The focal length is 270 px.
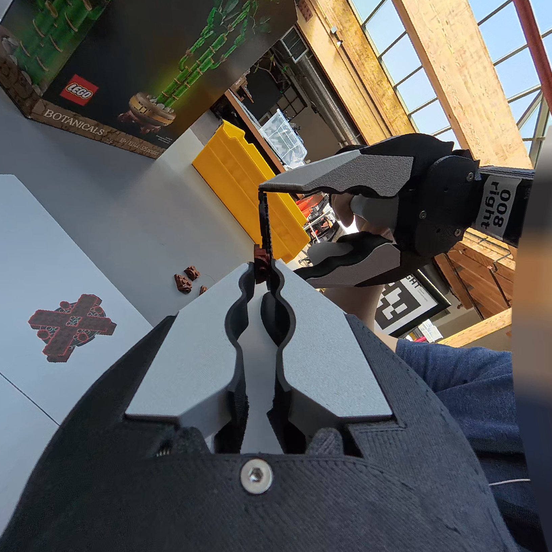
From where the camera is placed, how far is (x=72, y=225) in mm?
212

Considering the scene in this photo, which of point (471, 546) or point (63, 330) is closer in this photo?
point (471, 546)

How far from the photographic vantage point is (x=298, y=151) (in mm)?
1999

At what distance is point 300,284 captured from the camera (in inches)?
4.44

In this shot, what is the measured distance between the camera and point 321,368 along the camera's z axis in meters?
0.07

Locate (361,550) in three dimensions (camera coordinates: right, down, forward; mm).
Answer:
(13, 42, 40)

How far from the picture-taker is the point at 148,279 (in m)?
0.25

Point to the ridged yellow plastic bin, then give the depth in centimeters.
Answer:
(242, 182), 54.7 centimeters

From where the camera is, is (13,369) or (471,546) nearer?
(471,546)

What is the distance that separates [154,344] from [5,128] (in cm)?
26.0

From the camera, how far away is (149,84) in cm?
28.8

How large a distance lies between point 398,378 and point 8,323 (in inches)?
7.41

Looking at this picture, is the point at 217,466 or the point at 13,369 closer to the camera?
the point at 217,466

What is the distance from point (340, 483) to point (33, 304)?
189mm

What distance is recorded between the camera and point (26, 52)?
0.732 feet

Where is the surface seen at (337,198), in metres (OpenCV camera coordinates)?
(0.056, -0.070, 0.254)

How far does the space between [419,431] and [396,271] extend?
174 mm

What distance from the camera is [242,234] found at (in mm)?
559
